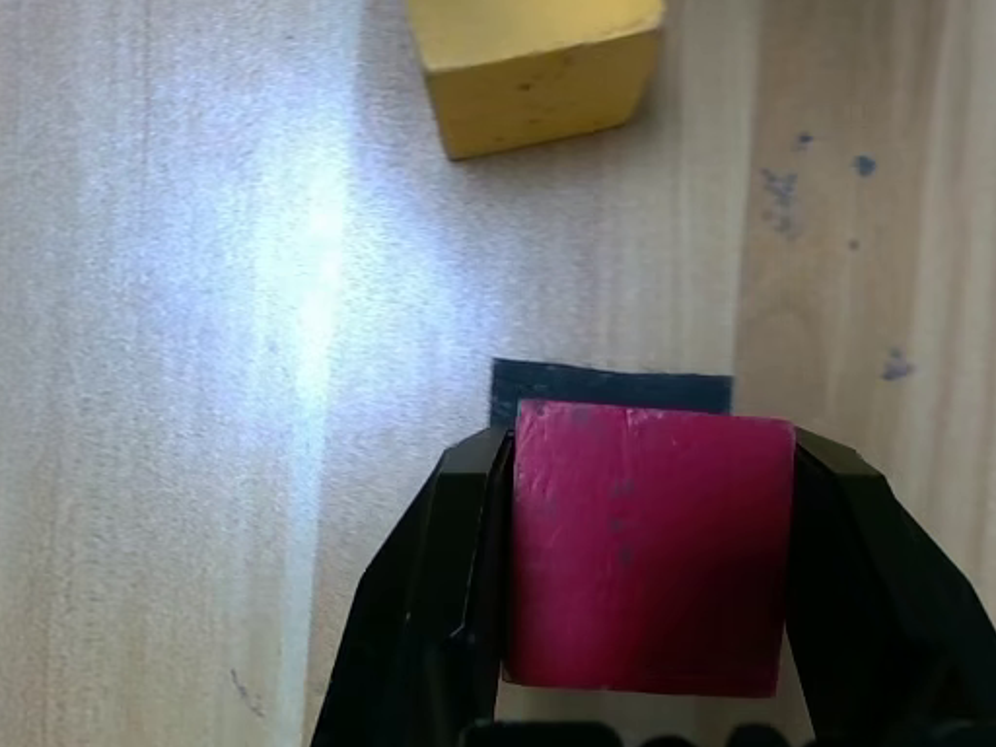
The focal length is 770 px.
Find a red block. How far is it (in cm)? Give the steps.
Position in the image: (650, 512)
Edges: (640, 691), (656, 412)
Span in pixels = sqrt((656 - 640)**2 + (691 - 412)**2) = 279 px
Physical span ~ 4.2 cm
Distance = focal length * physical span / span in pixels = 770 * 4.2 / 279 = 11.6 cm
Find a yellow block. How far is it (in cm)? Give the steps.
Position in the image: (537, 37)
Edges: (420, 55), (662, 14)
Span in pixels = sqrt((662 - 420)**2 + (55 - 14)**2) = 245 px
Physical span ~ 3.8 cm
Distance = focal length * physical span / span in pixels = 770 * 3.8 / 245 = 11.9 cm
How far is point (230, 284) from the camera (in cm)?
14.9
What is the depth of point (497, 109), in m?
0.14
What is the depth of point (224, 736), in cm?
14.8
